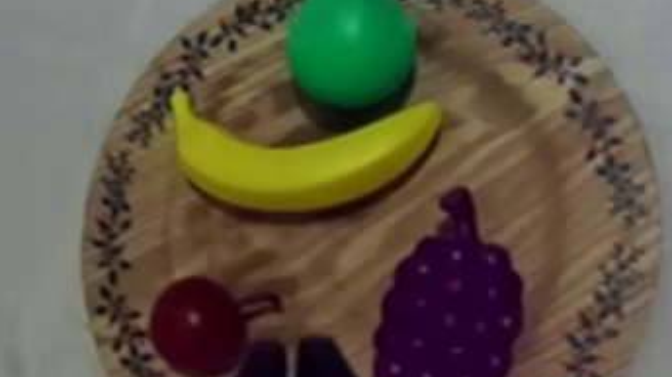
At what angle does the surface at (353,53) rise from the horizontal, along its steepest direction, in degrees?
33
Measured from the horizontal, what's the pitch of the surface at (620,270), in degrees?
7
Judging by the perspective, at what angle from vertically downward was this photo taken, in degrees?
20
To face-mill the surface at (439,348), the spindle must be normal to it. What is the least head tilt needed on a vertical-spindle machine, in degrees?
10
